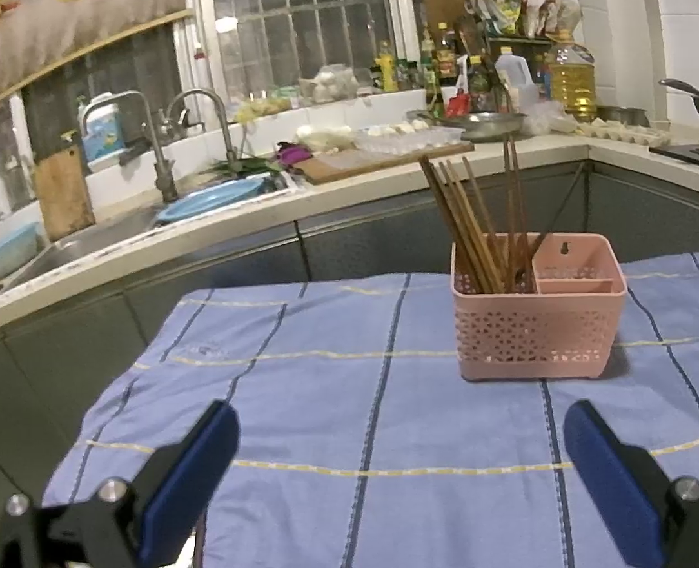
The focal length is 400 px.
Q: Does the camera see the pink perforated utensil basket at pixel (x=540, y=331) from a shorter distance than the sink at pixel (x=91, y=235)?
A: yes
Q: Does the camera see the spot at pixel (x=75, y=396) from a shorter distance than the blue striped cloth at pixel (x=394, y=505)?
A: no
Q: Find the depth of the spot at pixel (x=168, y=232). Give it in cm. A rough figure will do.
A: That's 71 cm.
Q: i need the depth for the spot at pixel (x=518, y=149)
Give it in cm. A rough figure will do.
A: 83 cm from the camera.
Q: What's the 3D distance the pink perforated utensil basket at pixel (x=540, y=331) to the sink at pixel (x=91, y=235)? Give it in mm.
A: Roughly 1109 mm.
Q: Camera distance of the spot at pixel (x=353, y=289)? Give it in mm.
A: The depth is 579 mm.
